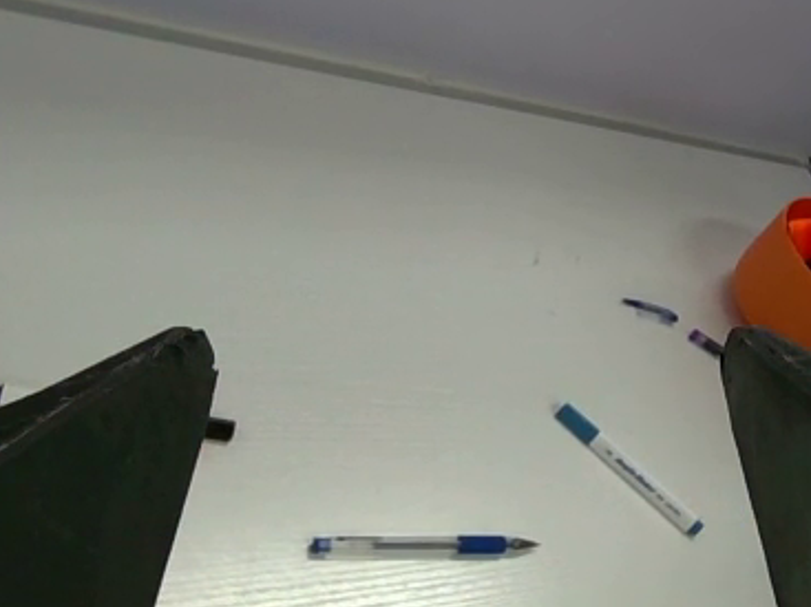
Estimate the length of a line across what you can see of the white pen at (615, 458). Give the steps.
Physical span ≈ 12.2 cm
Endpoints: (559, 407), (697, 532)
Span in pixels = √((697 − 559)² + (532 − 407)²) = 186 px
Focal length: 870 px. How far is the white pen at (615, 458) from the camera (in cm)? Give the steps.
Distance = focal length × physical span / span in pixels = 870 × 12.2 / 186 = 57.1 cm
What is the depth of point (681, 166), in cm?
90.0
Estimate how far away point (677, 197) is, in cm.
85.4
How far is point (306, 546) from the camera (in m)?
0.45
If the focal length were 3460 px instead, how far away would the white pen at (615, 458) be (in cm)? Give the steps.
Distance = focal length × physical span / span in pixels = 3460 × 12.2 / 186 = 226.9 cm
